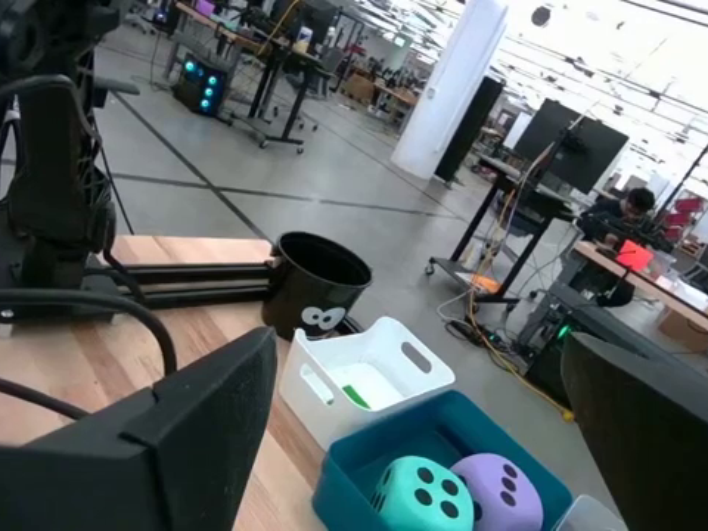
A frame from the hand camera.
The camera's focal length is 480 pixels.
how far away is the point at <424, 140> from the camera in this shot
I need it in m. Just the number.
5.827
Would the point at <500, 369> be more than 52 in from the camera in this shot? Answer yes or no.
yes
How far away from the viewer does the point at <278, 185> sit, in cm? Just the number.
419.4
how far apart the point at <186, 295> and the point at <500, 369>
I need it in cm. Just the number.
262.7
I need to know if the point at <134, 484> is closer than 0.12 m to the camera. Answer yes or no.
yes
